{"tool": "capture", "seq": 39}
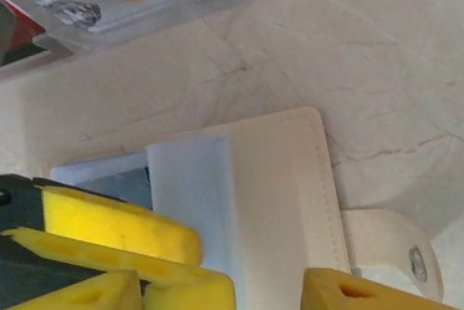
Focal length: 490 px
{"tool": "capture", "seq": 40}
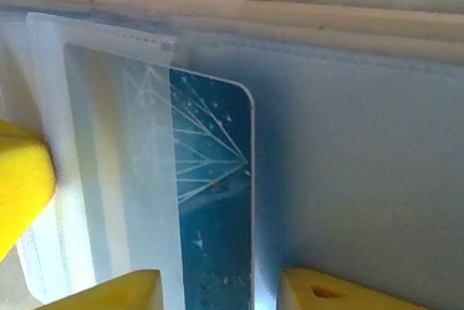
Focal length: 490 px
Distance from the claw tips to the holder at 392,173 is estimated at 0.041 meters.
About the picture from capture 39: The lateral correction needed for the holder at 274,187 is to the right.
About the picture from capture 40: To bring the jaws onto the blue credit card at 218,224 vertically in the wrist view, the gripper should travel 0.011 meters up.
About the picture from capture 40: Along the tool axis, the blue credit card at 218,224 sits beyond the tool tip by 0.008 meters.
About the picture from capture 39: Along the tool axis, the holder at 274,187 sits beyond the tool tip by 0.100 meters.
